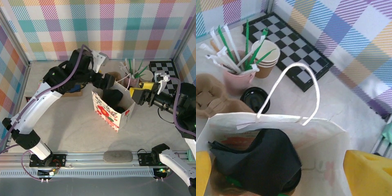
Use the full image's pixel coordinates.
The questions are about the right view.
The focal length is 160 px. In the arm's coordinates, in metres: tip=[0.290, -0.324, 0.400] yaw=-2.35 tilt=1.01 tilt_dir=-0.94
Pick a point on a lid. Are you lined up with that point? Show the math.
Lid: pixel (255, 98)
Going straight down, the gripper lands at: (240, 185)
Offset right in the image ≈ 0.021 m
Offset up in the image ≈ 0.242 m
Image right, in the arm's axes = (cos(yaw), sin(yaw)) = (cos(-2.35), sin(-2.35)) = (-0.703, -0.711)
Image up, in the arm's axes = (-sin(yaw), cos(yaw)) = (0.711, -0.703)
Move = offset right · image right + offset up · image up = 0.021 · (-0.703, -0.711) + 0.242 · (0.711, -0.703) = (0.157, -0.185) m
New position = tip + move = (0.290, -0.324) + (0.157, -0.185) = (0.447, -0.509) m
Distance to move = √(0.157² + (-0.185)²) = 0.243 m
Lined up (within 0.02 m)? 0.243 ≥ 0.02, so no
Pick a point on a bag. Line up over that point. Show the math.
Bag: pixel (326, 155)
Going straight down, the gripper lands at: (240, 185)
Offset right in the image ≈ 0.145 m
Offset up in the image ≈ 0.044 m
Image right, in the arm's axes = (cos(yaw), sin(yaw)) = (cos(-2.35), sin(-2.35)) = (-0.703, -0.711)
Image up, in the arm's axes = (-sin(yaw), cos(yaw)) = (0.711, -0.703)
Move = offset right · image right + offset up · image up = 0.145 · (-0.703, -0.711) + 0.044 · (0.711, -0.703) = (-0.071, -0.134) m
New position = tip + move = (0.290, -0.324) + (-0.071, -0.134) = (0.219, -0.458) m
Distance to move = √((-0.071)² + (-0.134)²) = 0.152 m
Lined up before the move (within 0.02 m)? 0.152 ≥ 0.02, so no
